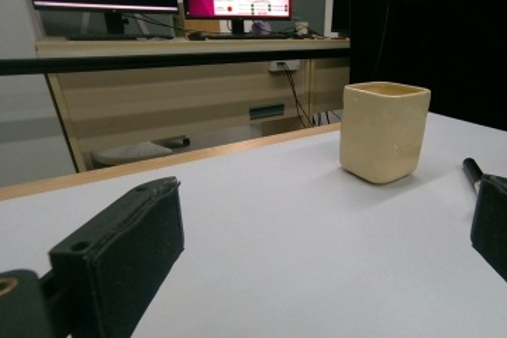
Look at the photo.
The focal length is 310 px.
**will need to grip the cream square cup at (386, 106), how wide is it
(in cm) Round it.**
10 centimeters

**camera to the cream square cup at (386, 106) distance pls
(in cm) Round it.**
33 centimeters

